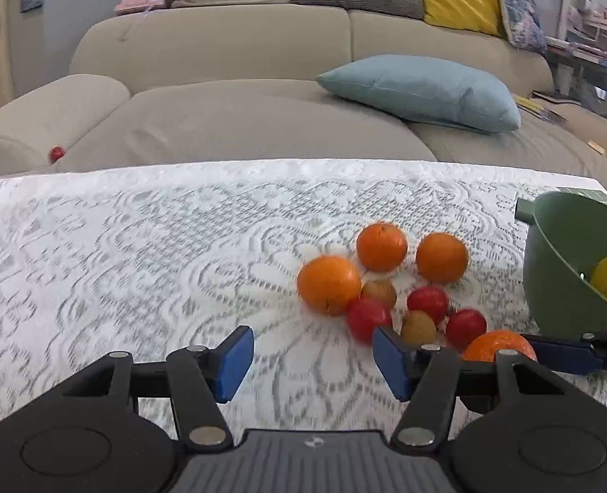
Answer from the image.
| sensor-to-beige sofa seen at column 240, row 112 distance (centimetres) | 65.9 |
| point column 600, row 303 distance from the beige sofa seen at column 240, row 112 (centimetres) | 65.8 |
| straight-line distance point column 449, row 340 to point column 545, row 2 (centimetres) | 190.7 |
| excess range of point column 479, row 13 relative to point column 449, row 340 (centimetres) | 83.8 |
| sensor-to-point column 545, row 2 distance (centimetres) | 112.7 |
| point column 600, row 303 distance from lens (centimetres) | 16.2 |
